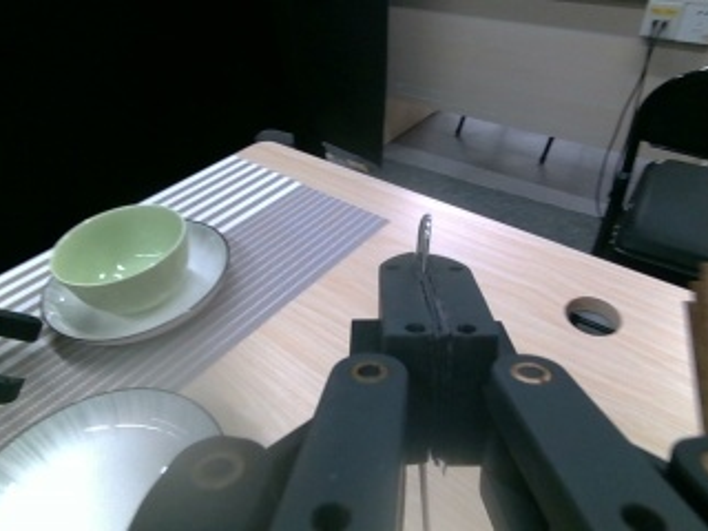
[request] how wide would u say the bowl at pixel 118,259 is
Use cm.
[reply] 12.0
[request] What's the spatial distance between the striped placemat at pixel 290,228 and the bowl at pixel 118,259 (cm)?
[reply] 18.7
